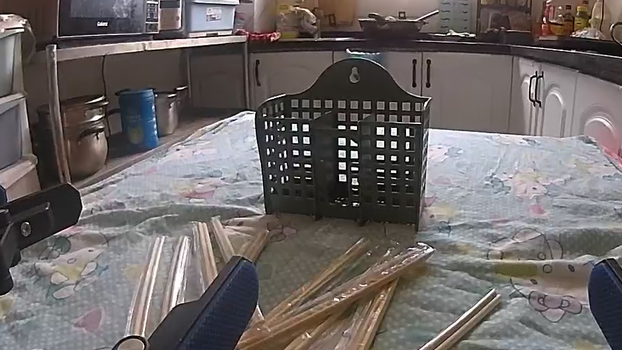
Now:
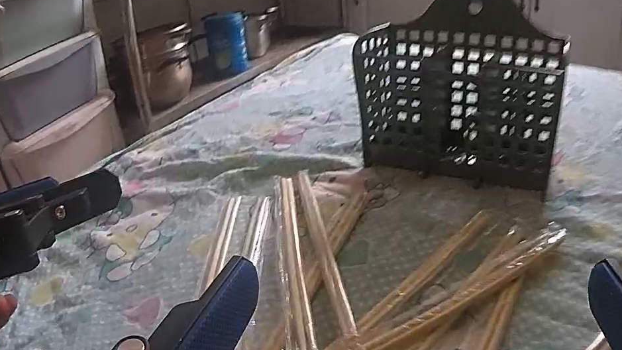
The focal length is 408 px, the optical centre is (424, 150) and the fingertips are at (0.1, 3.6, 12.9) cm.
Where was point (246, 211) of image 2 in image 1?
[169, 247]
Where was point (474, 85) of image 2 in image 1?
[355, 143]
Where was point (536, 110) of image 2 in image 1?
[406, 159]
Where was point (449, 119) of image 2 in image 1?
[336, 173]
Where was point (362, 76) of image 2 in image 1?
[262, 137]
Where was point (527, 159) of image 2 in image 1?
[400, 198]
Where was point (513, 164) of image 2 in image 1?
[389, 203]
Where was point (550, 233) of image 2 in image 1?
[418, 250]
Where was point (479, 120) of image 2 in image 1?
[360, 171]
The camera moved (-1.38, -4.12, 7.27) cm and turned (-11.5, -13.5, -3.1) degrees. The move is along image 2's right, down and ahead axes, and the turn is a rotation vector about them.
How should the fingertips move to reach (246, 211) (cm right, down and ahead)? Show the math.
Same point in image 1: (169, 247)
Lens distortion: too large to triangulate
Estimated depth ≈ 31.2 cm
Right of the camera ≈ -14.8 cm
Down from the camera ≈ 5.1 cm
From the fingertips = (right, down, depth) − fingertips = (-14.8, 5.1, 31.2) − (0.1, 3.6, 12.9) = (-14.9, 1.5, 18.3) cm
Between the fingers? no
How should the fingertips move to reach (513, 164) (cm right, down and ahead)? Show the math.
Same point in image 1: (389, 203)
Lens distortion: small
With the camera's turn undone = (389, 203) rotated by (11.5, 13.5, 3.1) degrees = (485, 121)
Parallax in y = 121 − 164 = -43 px
Pixels from centre = 121 − 150 = -29 px
Depth = (focal length × move down − pixels from centre × move ahead) ÷ parallax = (408 × (-4.12) − (-29) × 7.27) ÷ (-43) = (-1680.96 − (-210.83)) ÷ (-43) = -1470.13 ÷ (-43) = 34.2 cm
Right of the camera = (x − centre x) × depth ÷ focal length = (513 − 424) × 34.2 ÷ 408 = 7.5 cm
Down from the camera = (y − centre y) × depth ÷ focal length = (164 − 150) × 34.2 ÷ 408 = 1.2 cm
From the fingertips = (right, down, depth) − fingertips = (7.5, 1.2, 34.2) − (0.1, 3.6, 12.9) = (7.4, -2.4, 21.3) cm
Between the fingers? no
